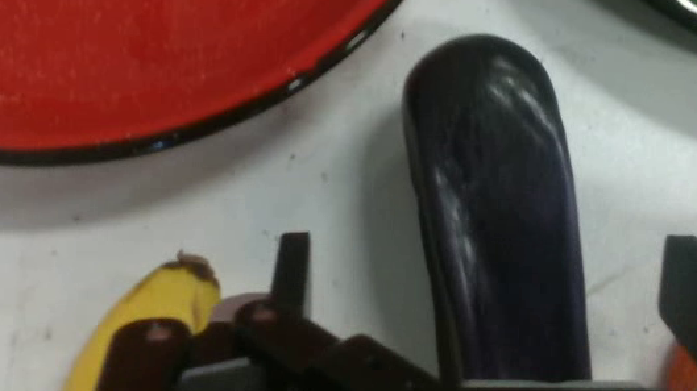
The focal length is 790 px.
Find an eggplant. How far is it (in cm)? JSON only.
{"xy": [497, 182], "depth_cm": 19.0}
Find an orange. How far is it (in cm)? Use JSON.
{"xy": [683, 370], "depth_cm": 21.0}
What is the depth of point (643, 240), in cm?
22.5
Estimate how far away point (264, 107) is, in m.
0.203
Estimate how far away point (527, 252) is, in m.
0.185
